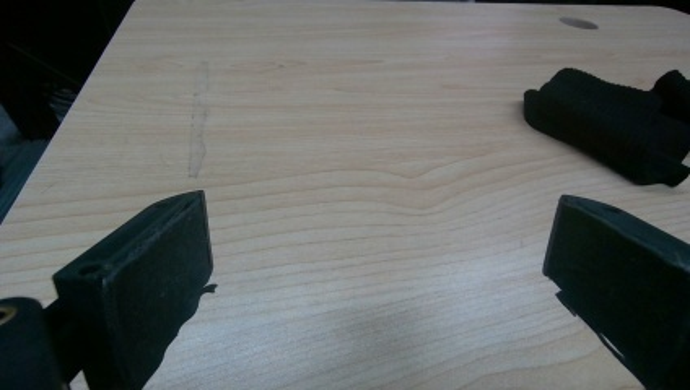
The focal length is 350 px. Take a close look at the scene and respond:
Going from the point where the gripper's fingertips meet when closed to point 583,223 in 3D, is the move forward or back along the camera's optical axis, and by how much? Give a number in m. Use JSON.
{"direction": "back", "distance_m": 0.034}

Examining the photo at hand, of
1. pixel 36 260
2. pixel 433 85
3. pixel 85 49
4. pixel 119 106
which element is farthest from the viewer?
pixel 85 49

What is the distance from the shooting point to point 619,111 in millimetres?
231

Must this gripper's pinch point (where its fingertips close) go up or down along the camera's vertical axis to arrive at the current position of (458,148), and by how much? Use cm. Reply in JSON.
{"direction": "up", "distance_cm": 3.8}

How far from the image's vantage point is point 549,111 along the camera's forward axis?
9.68 inches

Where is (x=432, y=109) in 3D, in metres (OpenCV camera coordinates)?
(0.065, -0.065, 0.265)

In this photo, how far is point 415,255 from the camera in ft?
0.53

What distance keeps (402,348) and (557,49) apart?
0.40 meters

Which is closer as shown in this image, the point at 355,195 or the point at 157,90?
the point at 355,195

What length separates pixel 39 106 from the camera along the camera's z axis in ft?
3.97

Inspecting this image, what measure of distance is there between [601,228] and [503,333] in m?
0.08

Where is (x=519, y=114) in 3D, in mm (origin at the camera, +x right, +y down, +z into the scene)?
(134, -62, 270)

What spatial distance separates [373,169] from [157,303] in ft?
0.50

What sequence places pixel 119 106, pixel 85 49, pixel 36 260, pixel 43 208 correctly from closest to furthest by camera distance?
pixel 36 260 → pixel 43 208 → pixel 119 106 → pixel 85 49

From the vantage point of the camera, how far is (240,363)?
12.2 centimetres

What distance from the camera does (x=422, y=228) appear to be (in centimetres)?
17.6

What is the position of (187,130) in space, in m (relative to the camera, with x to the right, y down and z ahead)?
(-0.099, -0.041, 0.221)

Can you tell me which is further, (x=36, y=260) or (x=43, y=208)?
(x=43, y=208)

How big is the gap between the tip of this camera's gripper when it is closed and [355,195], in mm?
76

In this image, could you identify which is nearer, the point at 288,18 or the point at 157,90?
the point at 157,90

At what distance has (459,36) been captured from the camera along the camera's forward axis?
15.59 inches

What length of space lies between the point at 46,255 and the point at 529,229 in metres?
0.22

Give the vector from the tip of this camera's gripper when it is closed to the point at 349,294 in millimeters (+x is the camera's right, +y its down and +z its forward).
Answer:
(-8, 34, 32)

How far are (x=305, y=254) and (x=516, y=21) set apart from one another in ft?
1.51

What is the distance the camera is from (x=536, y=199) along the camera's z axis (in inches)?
7.83

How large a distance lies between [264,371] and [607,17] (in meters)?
0.65

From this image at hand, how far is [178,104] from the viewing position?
0.24 m
